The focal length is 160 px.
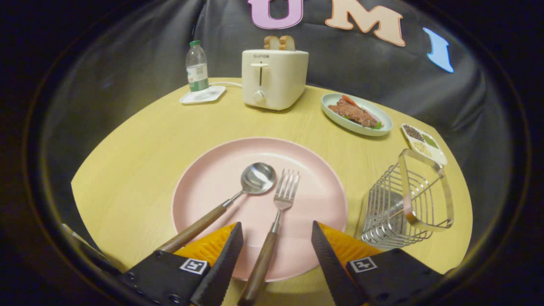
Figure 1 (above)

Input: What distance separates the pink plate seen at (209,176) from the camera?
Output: 209 mm from the camera.
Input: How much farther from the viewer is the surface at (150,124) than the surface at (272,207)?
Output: Around 167 mm deeper.
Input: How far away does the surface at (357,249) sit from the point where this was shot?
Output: 78 mm or so.
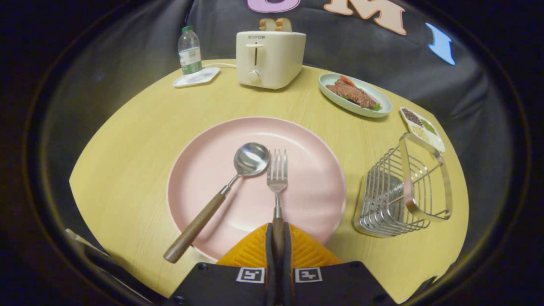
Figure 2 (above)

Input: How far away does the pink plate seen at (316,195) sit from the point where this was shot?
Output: I'd say 177 mm.
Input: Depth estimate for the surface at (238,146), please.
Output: Depth: 224 mm.
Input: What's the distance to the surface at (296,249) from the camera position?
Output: Its depth is about 89 mm.
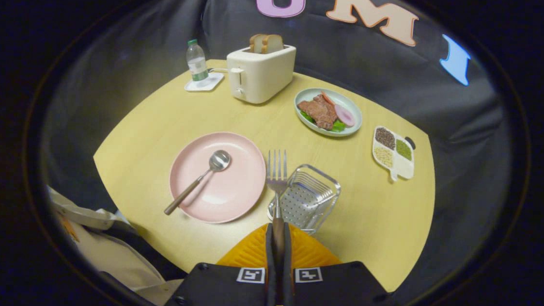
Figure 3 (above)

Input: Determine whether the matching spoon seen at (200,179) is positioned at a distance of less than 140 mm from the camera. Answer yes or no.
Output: No
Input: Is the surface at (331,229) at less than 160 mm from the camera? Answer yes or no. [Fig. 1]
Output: Yes
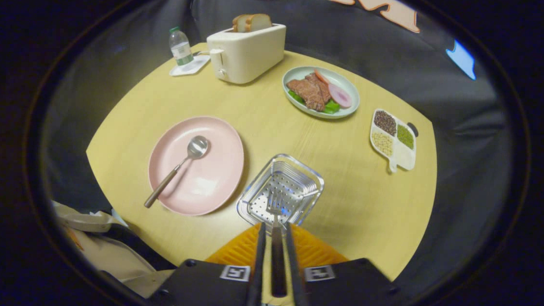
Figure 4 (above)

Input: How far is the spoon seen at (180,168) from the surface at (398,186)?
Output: 476 mm
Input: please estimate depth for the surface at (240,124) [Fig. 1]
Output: Its depth is about 332 mm.
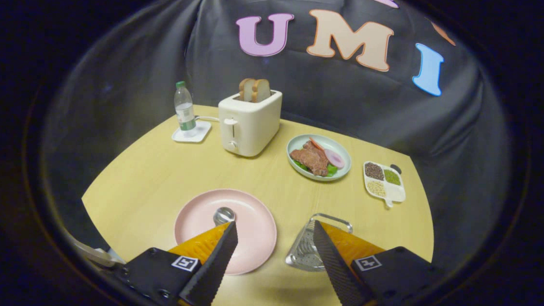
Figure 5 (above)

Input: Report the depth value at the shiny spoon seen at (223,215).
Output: Close to 288 mm.
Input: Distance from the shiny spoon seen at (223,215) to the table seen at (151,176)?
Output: About 283 mm.
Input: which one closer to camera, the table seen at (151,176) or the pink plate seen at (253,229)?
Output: The nearer one is the pink plate.
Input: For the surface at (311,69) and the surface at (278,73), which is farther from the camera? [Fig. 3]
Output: Probably the surface at (311,69).
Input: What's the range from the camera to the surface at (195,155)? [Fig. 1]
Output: Approximately 261 mm.
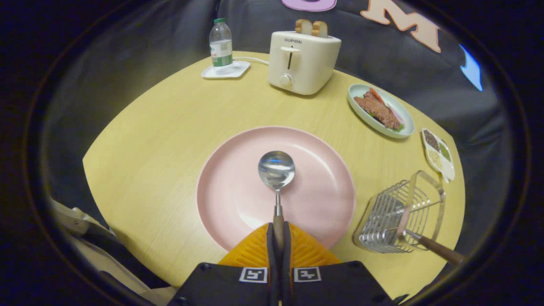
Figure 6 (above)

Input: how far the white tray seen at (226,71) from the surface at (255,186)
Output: The distance is about 402 mm.
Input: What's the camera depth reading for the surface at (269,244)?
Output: Its depth is about 95 mm.
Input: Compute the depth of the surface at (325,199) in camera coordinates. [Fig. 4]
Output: Estimated at 270 mm.
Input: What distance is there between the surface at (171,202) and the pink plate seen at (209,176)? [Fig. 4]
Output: roughly 99 mm
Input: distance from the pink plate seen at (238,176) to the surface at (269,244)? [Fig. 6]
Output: The distance is about 135 mm.
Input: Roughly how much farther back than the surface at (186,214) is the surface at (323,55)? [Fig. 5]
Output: By about 216 mm.
